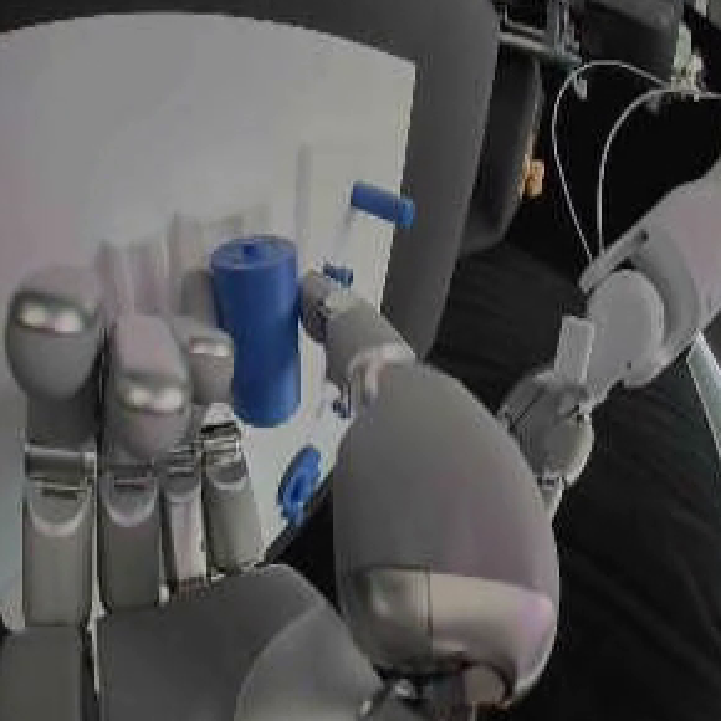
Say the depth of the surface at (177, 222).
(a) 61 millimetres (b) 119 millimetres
b

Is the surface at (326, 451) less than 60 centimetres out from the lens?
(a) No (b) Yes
b

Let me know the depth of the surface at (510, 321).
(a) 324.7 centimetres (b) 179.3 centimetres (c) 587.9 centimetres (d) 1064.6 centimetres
b

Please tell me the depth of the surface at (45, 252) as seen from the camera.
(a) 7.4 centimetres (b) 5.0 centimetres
a

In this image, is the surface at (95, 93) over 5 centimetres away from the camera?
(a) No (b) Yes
b

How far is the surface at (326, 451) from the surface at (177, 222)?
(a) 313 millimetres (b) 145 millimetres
a

